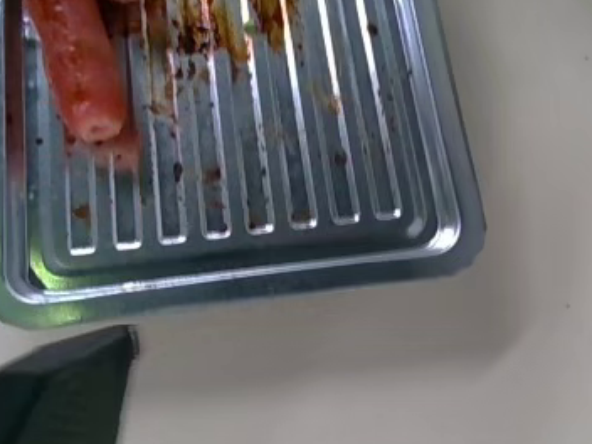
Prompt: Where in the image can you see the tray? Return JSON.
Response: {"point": [254, 206]}

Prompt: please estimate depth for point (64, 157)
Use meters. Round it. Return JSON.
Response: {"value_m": 0.21}

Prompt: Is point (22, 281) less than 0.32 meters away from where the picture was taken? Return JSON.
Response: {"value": true}

